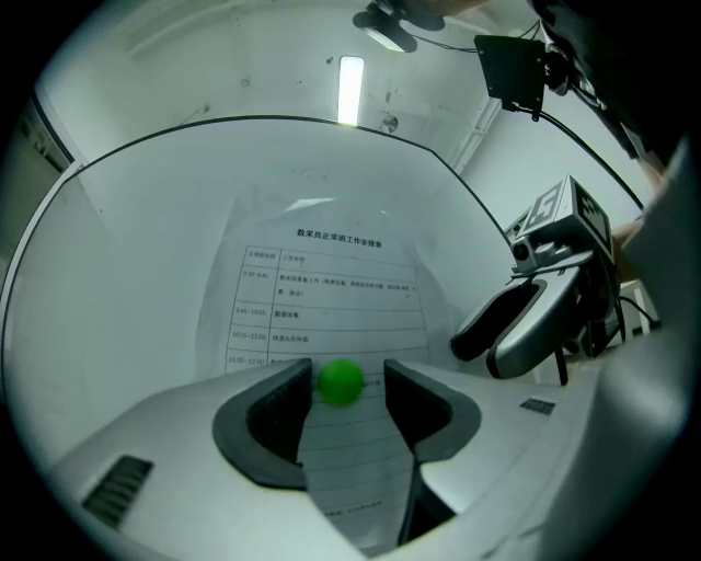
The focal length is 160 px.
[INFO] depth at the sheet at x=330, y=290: 12.7 centimeters.
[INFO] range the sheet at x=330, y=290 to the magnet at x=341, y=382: 6.6 centimeters.
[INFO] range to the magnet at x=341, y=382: 9.1 centimeters.
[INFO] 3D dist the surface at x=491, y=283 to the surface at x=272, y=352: 28.5 centimeters.
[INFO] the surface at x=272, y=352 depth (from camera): 9.7 centimeters.
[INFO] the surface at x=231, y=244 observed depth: 11.7 centimeters.
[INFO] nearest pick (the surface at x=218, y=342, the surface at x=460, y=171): The surface at x=218, y=342.
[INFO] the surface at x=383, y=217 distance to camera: 18.2 centimeters.
